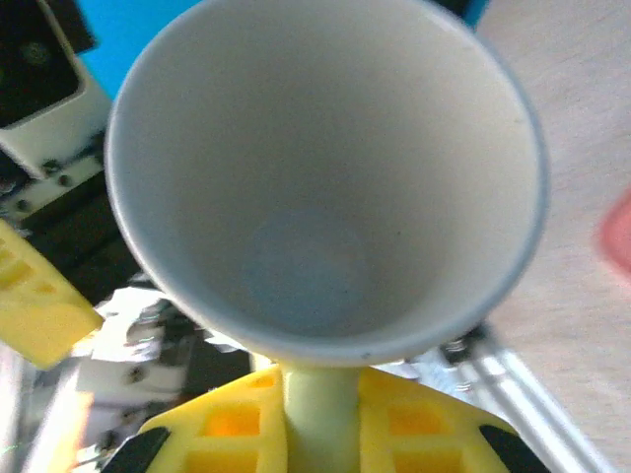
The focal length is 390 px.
(1) Is the point at (584, 435) less than 76 cm from the camera? Reply YES or NO.
Solution: YES
(2) Is the point at (395, 409) less than 3 cm from the camera? Reply YES or NO.
Solution: NO
(3) Is the point at (35, 196) less than 40 cm from the camera? Reply YES or NO.
Solution: YES
(4) Is the point at (173, 135) less than 4 cm from the camera? Reply YES or NO.
Solution: NO
